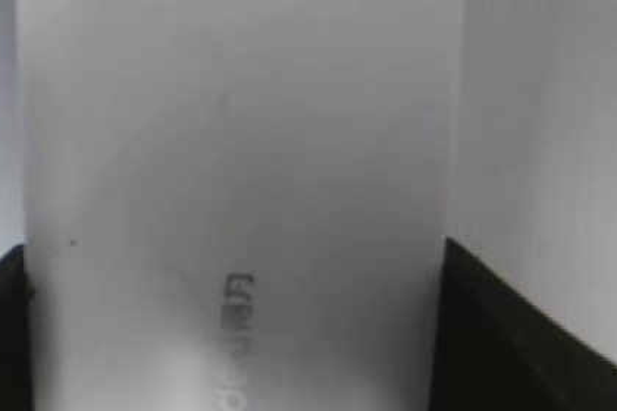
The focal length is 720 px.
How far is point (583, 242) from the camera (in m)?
0.149
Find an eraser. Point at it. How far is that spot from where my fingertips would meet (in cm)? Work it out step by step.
Where the fingertips would meet: at (231, 288), depth: about 12.1 cm
Eraser: at (235, 194), depth: about 9.7 cm
Ahead = object depth - fingertip depth = 9.7 - 12.1 = -2.4 cm
Right of the fingertips: about 0.1 cm
Down from the fingertips: about -1.8 cm
Distance = sqrt(ahead^2 + right^2 + down^2) = sqrt((-2.4)^2 + 0.1^2 + (-1.8)^2) = 3.0 cm
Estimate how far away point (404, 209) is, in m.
0.099
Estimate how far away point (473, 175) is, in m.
0.144
